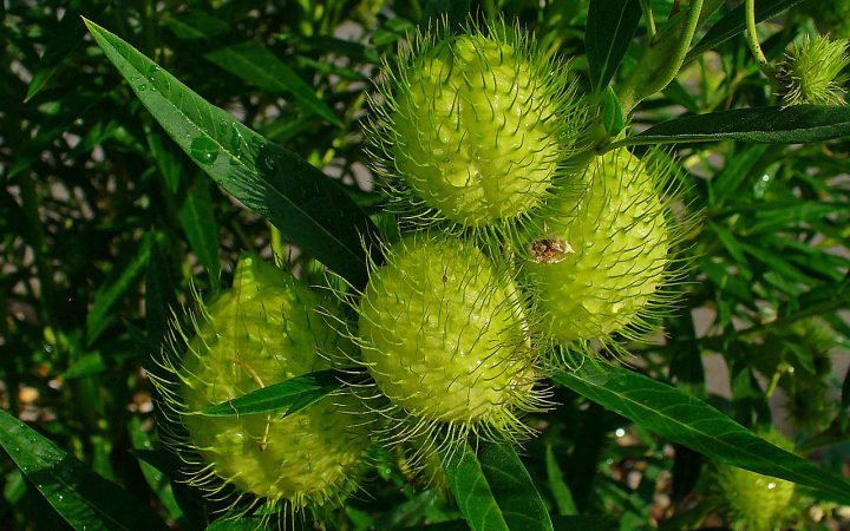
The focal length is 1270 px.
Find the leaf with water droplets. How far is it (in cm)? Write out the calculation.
Location: (250, 164)
Edges: (85, 23), (366, 261)
Span in pixels = sqrt((366 - 85)^2 + (261 - 23)^2) = 368 px
Real span ≈ 9.9 cm
Distance = focal length * real span / span in pixels = 1270 * 9.9 / 368 = 34.2 cm
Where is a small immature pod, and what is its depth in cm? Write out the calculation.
Location: (248, 364)
Edges: (241, 260), (298, 510)
Span in pixels = sqrt((298 - 241)^2 + (510 - 260)^2) = 256 px
Real span ≈ 6.6 cm
Distance = focal length * real span / span in pixels = 1270 * 6.6 / 256 = 32.7 cm
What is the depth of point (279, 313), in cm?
32.7
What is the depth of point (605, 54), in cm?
33.4
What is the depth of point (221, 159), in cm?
33.5
